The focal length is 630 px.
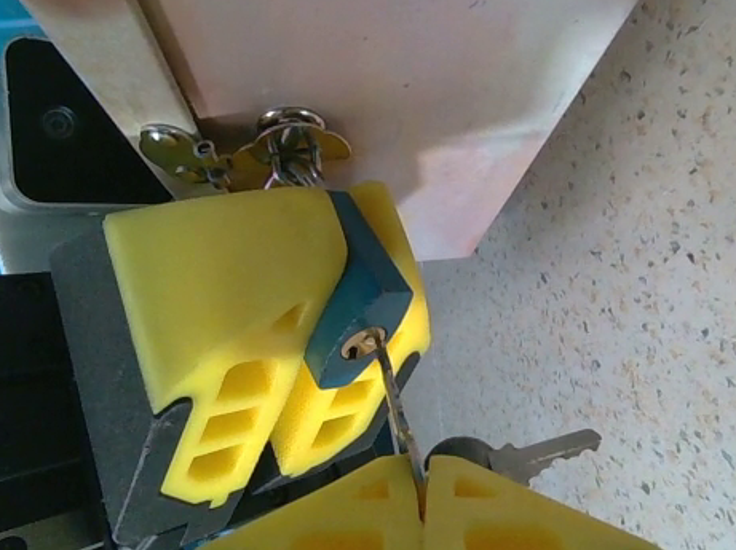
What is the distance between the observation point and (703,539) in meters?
0.145

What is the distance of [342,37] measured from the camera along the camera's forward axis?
9.1 cm

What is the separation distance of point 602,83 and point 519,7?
7.5 centimetres

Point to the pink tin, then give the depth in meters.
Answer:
(412,15), 0.089 meters

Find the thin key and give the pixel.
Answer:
(399, 412)

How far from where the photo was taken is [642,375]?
0.524 ft

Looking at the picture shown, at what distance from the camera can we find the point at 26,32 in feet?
2.503

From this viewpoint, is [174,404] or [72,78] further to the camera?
[72,78]

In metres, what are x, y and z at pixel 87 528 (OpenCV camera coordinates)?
(-0.059, 0.054, 0.137)

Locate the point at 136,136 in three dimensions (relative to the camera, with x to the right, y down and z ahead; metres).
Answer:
(-0.040, -0.024, 0.111)

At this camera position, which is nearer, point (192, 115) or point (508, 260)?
point (192, 115)

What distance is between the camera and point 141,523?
11.6cm

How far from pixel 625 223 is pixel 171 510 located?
122mm

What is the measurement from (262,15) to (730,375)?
11.4 centimetres

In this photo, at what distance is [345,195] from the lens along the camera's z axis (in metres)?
0.103

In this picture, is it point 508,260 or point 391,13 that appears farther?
point 508,260

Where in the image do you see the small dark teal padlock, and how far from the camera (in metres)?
(361, 298), 0.096 metres

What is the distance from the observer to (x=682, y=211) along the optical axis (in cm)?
13.1

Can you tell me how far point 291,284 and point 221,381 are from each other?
0.061 feet

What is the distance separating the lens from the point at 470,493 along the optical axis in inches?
3.16
